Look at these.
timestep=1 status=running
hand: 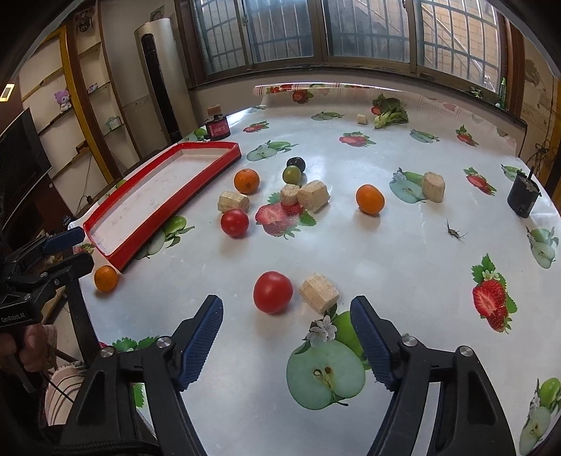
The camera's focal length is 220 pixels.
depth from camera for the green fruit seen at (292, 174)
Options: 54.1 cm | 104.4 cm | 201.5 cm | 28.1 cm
28.1 cm
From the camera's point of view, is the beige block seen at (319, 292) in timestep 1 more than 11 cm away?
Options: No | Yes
Yes
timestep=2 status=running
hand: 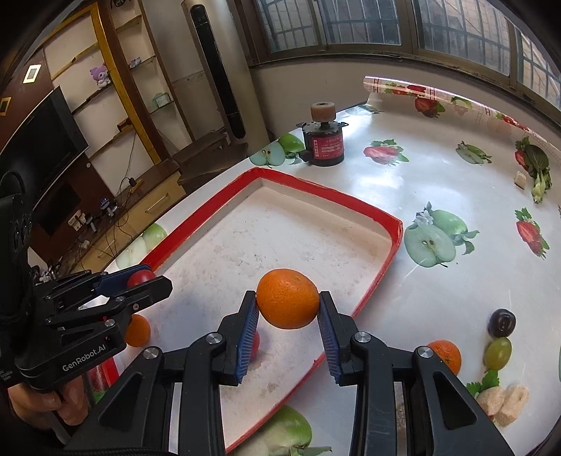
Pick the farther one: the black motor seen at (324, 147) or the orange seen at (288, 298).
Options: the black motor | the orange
the black motor
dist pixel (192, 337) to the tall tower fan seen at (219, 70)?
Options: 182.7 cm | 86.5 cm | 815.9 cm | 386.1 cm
182.7 cm
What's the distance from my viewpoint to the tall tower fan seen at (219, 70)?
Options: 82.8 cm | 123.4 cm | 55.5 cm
123.4 cm
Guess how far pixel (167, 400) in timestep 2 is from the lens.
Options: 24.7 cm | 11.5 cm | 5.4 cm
5.4 cm
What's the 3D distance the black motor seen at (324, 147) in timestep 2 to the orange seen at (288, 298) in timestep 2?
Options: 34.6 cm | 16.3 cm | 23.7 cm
23.7 cm
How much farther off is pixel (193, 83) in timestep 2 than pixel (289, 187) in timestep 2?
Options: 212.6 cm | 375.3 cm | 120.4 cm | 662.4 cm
120.4 cm
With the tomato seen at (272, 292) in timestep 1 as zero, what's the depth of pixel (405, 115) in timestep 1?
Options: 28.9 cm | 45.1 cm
28.9 cm
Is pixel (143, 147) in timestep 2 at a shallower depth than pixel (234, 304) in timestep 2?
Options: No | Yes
No
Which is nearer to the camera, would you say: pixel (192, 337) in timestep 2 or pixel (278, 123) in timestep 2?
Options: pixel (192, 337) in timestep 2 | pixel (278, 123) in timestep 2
pixel (192, 337) in timestep 2
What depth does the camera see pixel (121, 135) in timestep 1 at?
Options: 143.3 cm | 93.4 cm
143.3 cm
